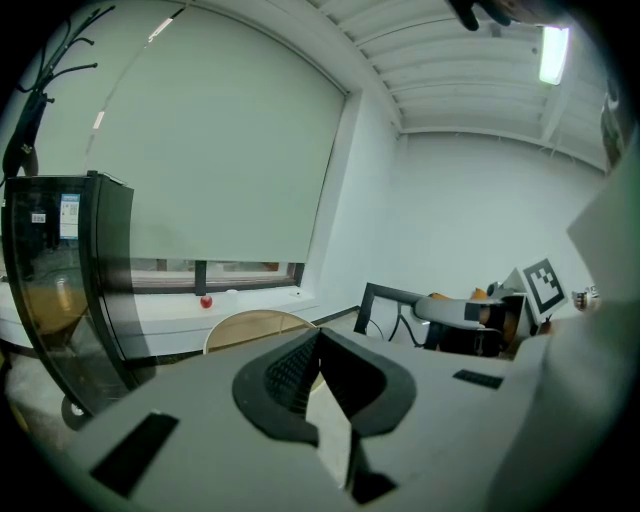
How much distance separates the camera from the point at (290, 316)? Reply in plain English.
The camera is separated from the point at (290, 316) by 936 mm.
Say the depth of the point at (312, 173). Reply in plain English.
From the viewpoint of this photo, the point at (312, 173) is 1244 mm away.
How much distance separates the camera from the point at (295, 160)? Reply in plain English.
From where the picture was taken, the point at (295, 160) is about 1096 mm away.
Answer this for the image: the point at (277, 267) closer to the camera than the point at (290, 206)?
no
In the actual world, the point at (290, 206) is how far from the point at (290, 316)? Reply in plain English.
The point at (290, 206) and the point at (290, 316) sit about 841 mm from each other.
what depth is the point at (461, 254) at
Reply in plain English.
The point at (461, 254) appears at a camera distance of 1374 mm.
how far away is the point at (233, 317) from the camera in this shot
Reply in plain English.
Along the camera's viewing axis, the point at (233, 317) is 758 mm out.
